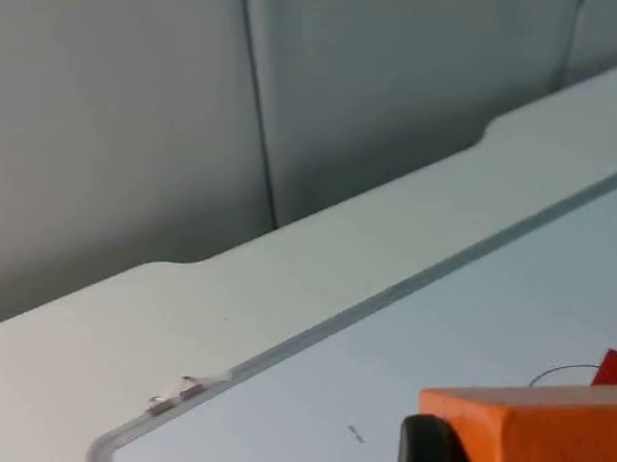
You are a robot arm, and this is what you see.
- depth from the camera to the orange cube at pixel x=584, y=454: 9.5 centimeters
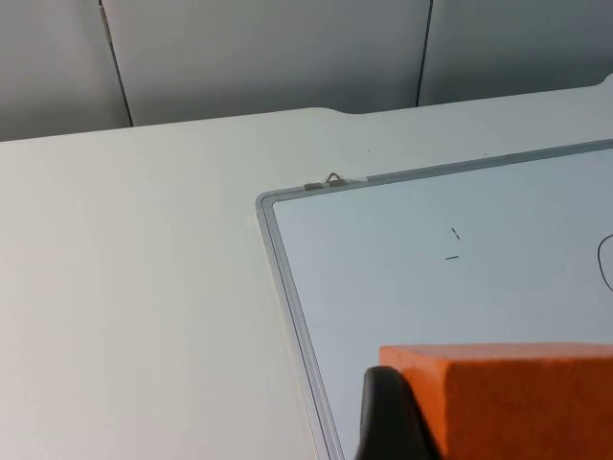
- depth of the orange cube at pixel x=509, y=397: 9.8 centimeters
